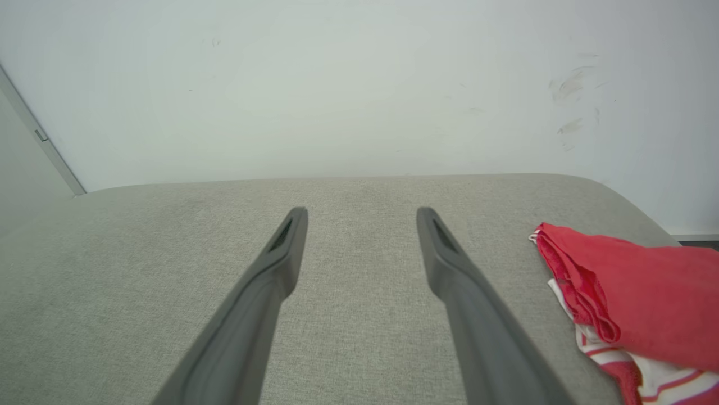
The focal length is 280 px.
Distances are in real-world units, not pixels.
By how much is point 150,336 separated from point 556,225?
47.7 cm

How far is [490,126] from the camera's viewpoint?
612mm

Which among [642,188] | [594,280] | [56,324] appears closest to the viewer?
[594,280]

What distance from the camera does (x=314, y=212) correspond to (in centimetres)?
40.6

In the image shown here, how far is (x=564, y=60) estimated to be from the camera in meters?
0.53

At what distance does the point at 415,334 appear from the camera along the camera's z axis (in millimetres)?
238

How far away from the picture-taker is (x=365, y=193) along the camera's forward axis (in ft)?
1.48

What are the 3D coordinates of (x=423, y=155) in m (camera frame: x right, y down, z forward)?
(0.161, -0.106, 0.668)

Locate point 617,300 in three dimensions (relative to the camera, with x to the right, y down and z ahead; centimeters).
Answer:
(20.6, 8.1, 20.6)

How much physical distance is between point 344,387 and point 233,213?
1.030 ft

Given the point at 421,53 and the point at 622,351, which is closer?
the point at 622,351

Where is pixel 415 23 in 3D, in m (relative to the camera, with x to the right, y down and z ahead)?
(0.114, -0.342, 0.530)

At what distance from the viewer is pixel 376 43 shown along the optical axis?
1.822ft

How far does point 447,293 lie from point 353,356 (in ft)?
0.61

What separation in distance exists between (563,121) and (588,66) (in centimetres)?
11.3

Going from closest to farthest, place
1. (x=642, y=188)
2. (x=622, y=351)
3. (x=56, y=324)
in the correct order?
(x=622, y=351) < (x=56, y=324) < (x=642, y=188)

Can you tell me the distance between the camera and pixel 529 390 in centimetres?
5.1

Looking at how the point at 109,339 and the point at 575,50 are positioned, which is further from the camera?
the point at 575,50

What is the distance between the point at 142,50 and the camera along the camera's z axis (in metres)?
0.62

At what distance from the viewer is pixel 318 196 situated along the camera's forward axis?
1.486 ft

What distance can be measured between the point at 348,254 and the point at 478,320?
26.5 centimetres

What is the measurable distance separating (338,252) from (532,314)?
0.670 feet

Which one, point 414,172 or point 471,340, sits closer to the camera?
point 471,340
